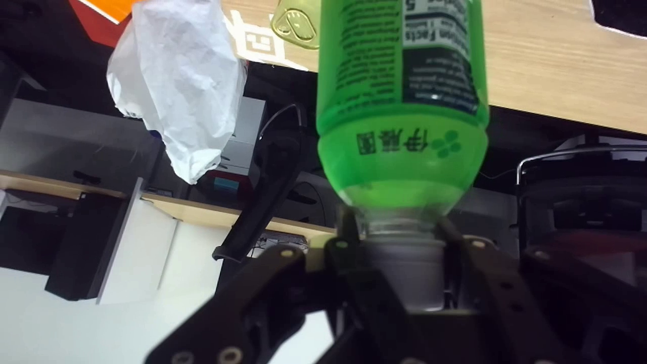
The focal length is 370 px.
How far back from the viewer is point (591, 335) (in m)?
0.105

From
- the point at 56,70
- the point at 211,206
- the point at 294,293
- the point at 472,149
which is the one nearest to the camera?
the point at 294,293

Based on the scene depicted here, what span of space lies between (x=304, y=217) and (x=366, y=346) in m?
2.371

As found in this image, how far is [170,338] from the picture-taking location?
0.277 feet

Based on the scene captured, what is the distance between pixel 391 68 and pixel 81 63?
2716 millimetres

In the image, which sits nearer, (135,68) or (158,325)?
(135,68)

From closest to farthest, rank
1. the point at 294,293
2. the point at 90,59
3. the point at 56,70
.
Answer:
1. the point at 294,293
2. the point at 90,59
3. the point at 56,70

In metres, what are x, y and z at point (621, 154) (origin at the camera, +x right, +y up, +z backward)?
(1.295, 0.127, -1.614)

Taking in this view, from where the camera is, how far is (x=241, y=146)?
2230 mm

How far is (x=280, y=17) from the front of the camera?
0.320 m

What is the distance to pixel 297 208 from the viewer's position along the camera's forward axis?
2.446m

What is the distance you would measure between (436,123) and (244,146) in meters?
2.170

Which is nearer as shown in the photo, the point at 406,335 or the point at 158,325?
the point at 406,335

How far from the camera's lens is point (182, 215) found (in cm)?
227.9

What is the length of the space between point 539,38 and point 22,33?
2.596 meters

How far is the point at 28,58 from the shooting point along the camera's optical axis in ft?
7.669

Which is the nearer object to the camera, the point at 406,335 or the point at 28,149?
the point at 406,335

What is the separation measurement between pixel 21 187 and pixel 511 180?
10.418 feet

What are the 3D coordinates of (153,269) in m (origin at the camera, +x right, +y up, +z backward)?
(-1.020, -0.514, -2.234)

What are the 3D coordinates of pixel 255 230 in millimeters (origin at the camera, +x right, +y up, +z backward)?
(-301, -206, -1642)

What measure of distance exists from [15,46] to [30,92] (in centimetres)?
68.2

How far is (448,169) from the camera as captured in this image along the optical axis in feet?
0.448

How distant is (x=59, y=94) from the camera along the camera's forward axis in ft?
8.953
